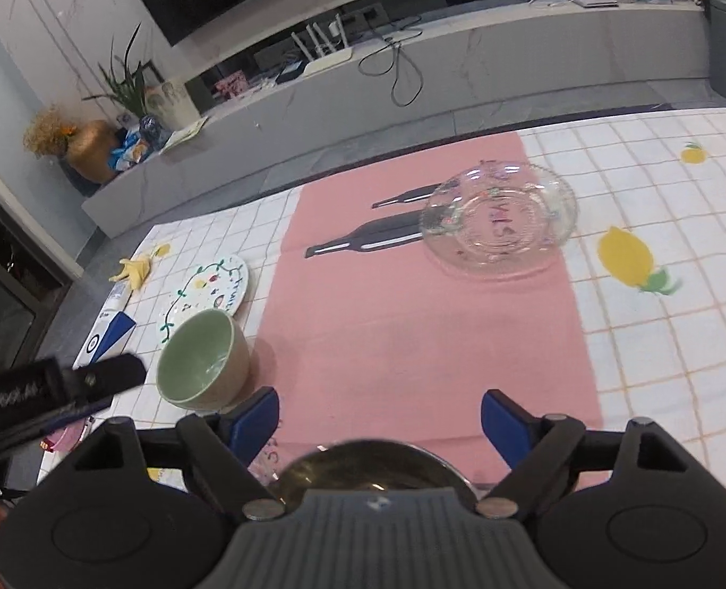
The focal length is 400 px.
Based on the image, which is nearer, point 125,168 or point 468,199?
point 468,199

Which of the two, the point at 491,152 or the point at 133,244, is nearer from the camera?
the point at 491,152

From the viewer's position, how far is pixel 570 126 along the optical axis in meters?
0.401

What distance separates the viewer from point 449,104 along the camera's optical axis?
1.286 m

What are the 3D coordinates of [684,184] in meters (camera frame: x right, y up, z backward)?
(0.311, 0.110, -0.284)

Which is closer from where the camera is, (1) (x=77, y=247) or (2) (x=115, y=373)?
(2) (x=115, y=373)

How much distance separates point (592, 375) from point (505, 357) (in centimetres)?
6.5

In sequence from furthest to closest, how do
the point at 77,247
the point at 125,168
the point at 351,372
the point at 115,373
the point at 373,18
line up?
1. the point at 77,247
2. the point at 125,168
3. the point at 373,18
4. the point at 351,372
5. the point at 115,373

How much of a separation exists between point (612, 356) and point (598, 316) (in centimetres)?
3.5

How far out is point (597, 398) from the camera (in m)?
0.220

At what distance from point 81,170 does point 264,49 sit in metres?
1.151

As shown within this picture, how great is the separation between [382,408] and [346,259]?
0.168 m

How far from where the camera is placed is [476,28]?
3.467ft

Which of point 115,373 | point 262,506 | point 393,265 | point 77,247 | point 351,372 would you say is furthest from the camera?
point 77,247

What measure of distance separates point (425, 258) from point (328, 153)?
122.0cm

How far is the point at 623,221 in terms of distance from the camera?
0.292 metres

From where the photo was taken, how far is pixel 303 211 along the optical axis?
490 mm

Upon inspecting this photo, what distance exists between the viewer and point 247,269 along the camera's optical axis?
0.441 m

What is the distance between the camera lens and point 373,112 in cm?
134.2

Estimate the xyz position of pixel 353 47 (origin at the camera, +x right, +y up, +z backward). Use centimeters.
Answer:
(-4.3, 92.4, -128.6)

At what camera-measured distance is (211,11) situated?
118.1 centimetres

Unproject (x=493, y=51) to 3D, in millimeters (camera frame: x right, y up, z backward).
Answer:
(428, 825, -1110)

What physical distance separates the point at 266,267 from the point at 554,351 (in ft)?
1.045
